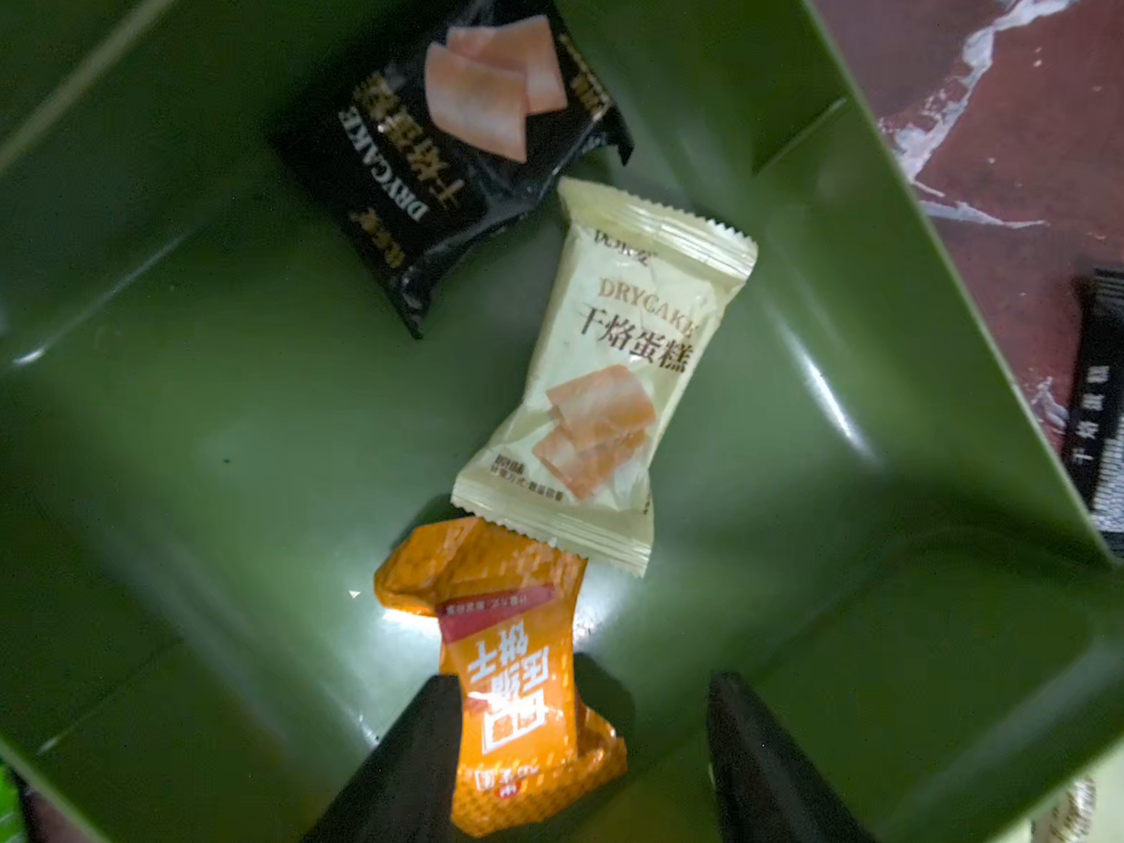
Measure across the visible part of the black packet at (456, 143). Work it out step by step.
Actual size ≈ 6.6 cm
Endpoints: (342, 228), (579, 53)
Size in the image = sqrt((579 - 342)^2 + (228 - 53)^2) = 295 px
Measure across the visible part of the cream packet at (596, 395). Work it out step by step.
Actual size ≈ 8.3 cm
Endpoints: (546, 541), (662, 207)
Size in the image = sqrt((662 - 546)^2 + (541 - 207)^2) = 354 px
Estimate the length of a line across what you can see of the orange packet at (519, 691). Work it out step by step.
Actual size ≈ 7.9 cm
Endpoints: (461, 519), (559, 810)
Size in the image = sqrt((559 - 461)^2 + (810 - 519)^2) = 307 px
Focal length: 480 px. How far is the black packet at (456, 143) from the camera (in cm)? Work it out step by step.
Depth = focal length * actual size / size in the image = 480 * 6.6 / 295 = 10.7 cm
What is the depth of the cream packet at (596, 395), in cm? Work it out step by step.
Depth = focal length * actual size / size in the image = 480 * 8.3 / 354 = 11.3 cm
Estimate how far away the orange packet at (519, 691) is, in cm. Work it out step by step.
Depth = focal length * actual size / size in the image = 480 * 7.9 / 307 = 12.4 cm
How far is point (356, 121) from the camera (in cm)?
10.9
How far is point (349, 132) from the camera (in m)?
0.11
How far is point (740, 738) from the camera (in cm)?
7.7
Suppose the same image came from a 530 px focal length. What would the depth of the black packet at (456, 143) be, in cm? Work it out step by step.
Depth = focal length * actual size / size in the image = 530 * 6.6 / 295 = 11.9 cm
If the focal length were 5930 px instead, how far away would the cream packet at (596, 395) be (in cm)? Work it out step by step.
Depth = focal length * actual size / size in the image = 5930 * 8.3 / 354 = 139.0 cm
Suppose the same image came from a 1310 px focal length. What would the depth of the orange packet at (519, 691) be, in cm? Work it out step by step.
Depth = focal length * actual size / size in the image = 1310 * 7.9 / 307 = 33.7 cm
